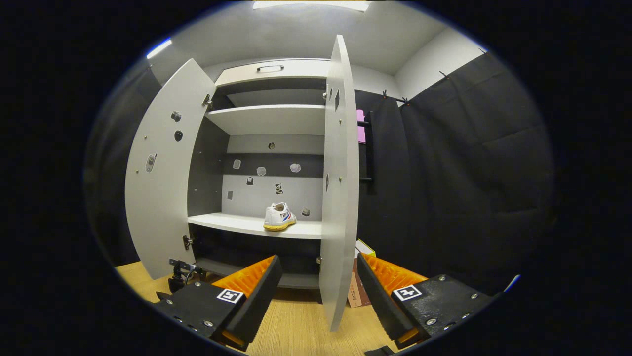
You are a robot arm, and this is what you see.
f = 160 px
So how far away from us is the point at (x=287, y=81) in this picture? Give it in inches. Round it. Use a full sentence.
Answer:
The distance between the camera and the point at (x=287, y=81) comes out to 21 inches.
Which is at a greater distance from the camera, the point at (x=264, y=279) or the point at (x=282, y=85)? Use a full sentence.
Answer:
Depth comparison of the point at (x=264, y=279) and the point at (x=282, y=85): the farther is the point at (x=282, y=85).
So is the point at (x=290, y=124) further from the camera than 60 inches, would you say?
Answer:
no
